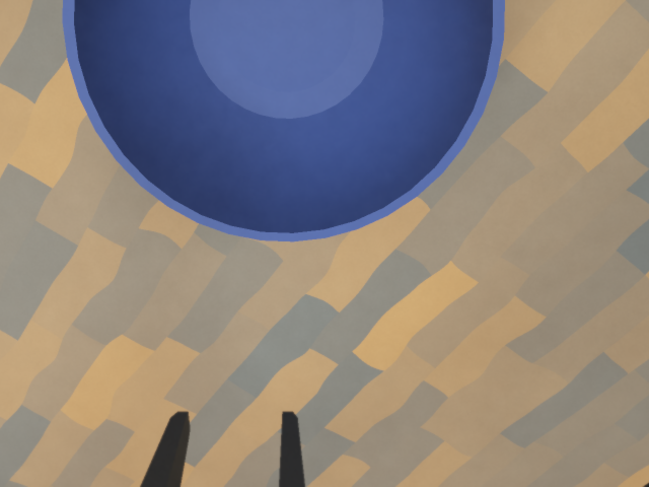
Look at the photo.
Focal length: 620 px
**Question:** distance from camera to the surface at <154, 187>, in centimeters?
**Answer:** Approximately 18.0 centimeters.

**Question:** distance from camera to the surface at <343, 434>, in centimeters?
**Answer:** Approximately 29.1 centimeters.

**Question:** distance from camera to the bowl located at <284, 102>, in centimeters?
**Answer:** Approximately 21.0 centimeters.

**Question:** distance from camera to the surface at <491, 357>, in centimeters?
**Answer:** Approximately 27.1 centimeters.

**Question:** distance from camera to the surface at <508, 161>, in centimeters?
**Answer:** Approximately 22.8 centimeters.

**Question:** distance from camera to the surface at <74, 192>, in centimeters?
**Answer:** Approximately 22.8 centimeters.

